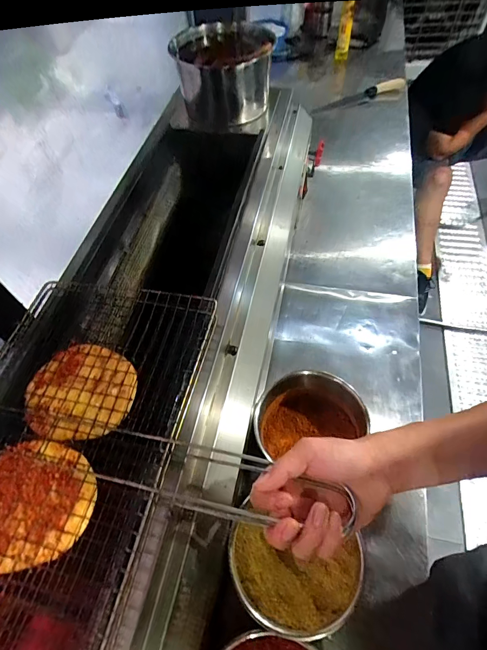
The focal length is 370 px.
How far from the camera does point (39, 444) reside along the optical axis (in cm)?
36.7

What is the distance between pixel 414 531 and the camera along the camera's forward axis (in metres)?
0.530

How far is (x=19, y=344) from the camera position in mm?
449

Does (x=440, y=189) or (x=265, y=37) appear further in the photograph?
(x=440, y=189)

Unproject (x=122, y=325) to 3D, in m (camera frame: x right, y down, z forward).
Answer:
(-0.198, 0.000, 0.600)

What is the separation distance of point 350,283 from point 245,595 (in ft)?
1.854

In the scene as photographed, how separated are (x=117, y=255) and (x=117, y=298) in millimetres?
72

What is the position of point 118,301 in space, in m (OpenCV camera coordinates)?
(-0.204, -0.038, 0.599)

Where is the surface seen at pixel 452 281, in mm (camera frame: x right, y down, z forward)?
(874, -180, 1532)

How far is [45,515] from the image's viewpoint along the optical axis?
330 millimetres

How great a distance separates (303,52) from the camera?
1.496 meters

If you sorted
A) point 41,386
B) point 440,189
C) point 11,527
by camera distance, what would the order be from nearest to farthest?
point 11,527, point 41,386, point 440,189

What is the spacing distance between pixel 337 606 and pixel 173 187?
74.5 centimetres

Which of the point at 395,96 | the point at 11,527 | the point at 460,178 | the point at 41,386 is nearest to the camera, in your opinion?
the point at 11,527

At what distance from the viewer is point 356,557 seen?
1.405 feet

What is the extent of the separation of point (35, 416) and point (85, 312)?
0.193 meters

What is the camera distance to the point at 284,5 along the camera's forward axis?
1276 mm

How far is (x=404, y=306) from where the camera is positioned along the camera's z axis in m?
0.714

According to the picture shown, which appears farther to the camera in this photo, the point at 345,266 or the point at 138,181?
the point at 345,266

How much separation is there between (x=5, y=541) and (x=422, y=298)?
152.8cm

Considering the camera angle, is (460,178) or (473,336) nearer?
(473,336)

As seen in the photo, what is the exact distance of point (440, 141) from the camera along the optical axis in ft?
3.931

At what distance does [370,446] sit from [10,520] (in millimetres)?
331
